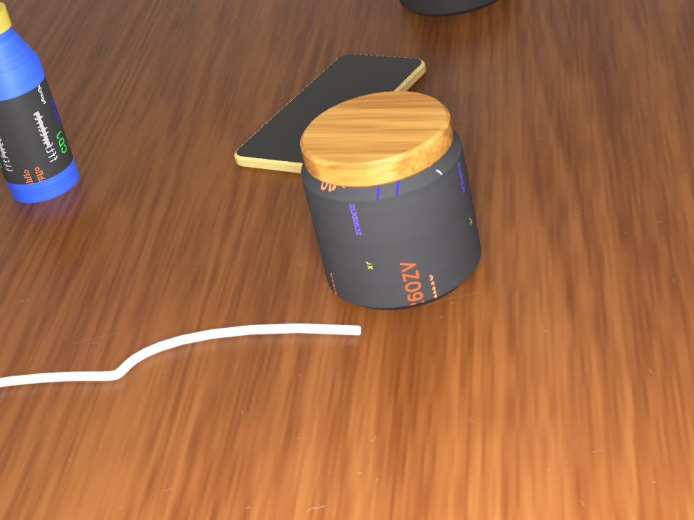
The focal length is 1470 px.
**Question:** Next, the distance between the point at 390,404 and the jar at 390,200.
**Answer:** The distance is about 107 millimeters.

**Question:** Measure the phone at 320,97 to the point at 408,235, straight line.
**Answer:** 282 millimeters or so.

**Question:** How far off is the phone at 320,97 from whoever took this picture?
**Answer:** I'd say 1040 millimeters.

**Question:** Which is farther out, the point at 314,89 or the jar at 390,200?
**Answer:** I think the point at 314,89.

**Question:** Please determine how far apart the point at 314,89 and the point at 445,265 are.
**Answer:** Around 292 millimeters, point to point.

